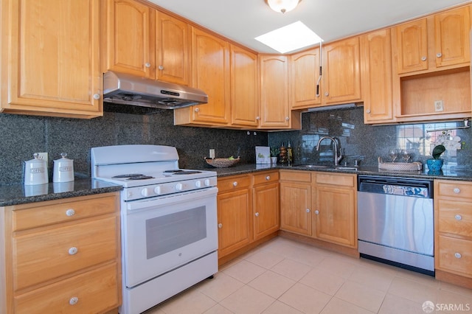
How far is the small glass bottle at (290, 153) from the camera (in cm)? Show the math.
Edges: (289, 140), (290, 166)
Real span ~ 35.8 cm
Apparent span = sqrt((290 - 289)**2 + (166 - 140)**2) = 26 px
Focal length ~ 250 px
Distance = focal length * real span / apparent span = 250 * 35.8 / 26 = 344.2 cm
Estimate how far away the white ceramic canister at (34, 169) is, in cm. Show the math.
Edges: (35, 152), (35, 185)
Real span ~ 22.4 cm
Apparent span = 185 - 152 = 33 px
Distance = focal length * real span / apparent span = 250 * 22.4 / 33 = 169.7 cm
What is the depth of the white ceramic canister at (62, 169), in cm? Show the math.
Edges: (63, 152), (63, 182)
Real span ~ 21.6 cm
Apparent span = 182 - 152 = 30 px
Distance = focal length * real span / apparent span = 250 * 21.6 / 30 = 180.0 cm
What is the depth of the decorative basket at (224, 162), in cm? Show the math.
Edges: (204, 160), (240, 160)
Real span ~ 39.4 cm
Apparent span = 240 - 204 = 36 px
Distance = focal length * real span / apparent span = 250 * 39.4 / 36 = 273.6 cm
